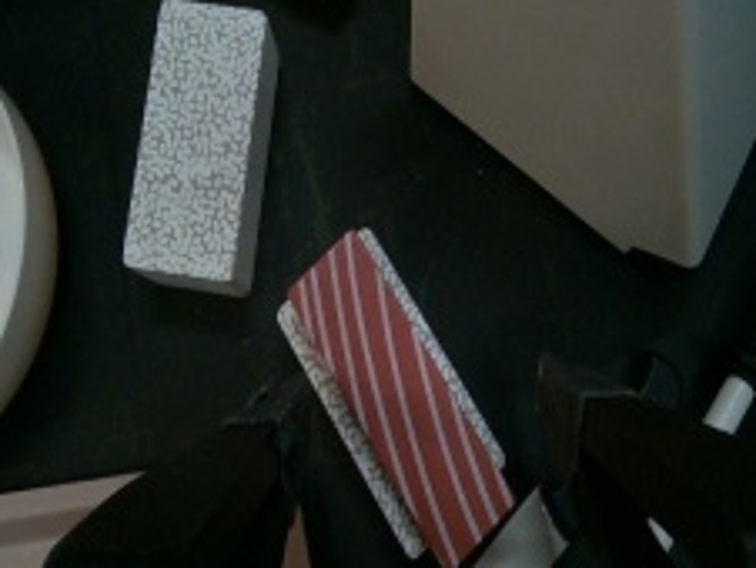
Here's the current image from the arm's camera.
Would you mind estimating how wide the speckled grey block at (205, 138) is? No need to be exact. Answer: 3 cm
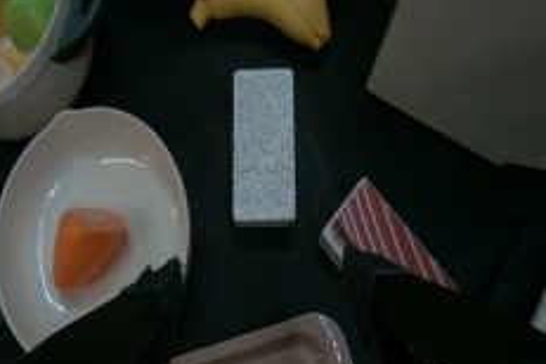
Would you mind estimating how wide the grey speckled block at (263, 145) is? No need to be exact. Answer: 3 cm
